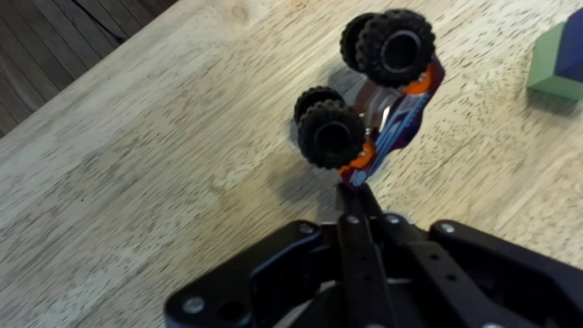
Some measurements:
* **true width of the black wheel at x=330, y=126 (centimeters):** 3
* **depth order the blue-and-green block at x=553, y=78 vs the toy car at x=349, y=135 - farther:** blue-and-green block
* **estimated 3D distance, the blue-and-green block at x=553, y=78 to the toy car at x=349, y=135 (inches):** 5
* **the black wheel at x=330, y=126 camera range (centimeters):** 13
